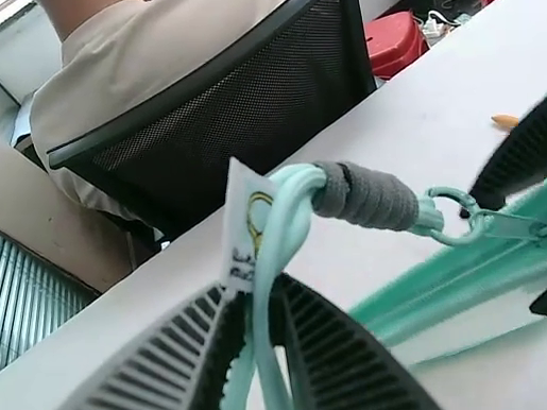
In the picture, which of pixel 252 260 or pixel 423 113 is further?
pixel 423 113

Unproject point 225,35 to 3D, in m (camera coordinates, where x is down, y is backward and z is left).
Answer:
(-0.227, -0.640, 0.064)

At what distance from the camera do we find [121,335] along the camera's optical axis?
598 mm

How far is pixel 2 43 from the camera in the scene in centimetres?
288.4

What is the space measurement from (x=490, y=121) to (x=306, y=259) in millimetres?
235

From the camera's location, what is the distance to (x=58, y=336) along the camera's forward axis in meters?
0.679

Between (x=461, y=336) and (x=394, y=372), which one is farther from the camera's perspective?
(x=461, y=336)

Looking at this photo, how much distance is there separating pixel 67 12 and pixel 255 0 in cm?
30.1

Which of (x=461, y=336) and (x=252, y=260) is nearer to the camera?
(x=252, y=260)

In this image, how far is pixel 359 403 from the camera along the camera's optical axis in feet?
0.276

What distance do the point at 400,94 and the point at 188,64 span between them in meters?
0.281

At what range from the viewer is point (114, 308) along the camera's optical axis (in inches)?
25.54

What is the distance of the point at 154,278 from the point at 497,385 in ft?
1.456

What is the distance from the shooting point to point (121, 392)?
8.7cm

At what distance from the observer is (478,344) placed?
34.8 centimetres

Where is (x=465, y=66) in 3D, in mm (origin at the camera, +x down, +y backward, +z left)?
(-166, -576, -231)

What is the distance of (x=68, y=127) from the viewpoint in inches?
27.12
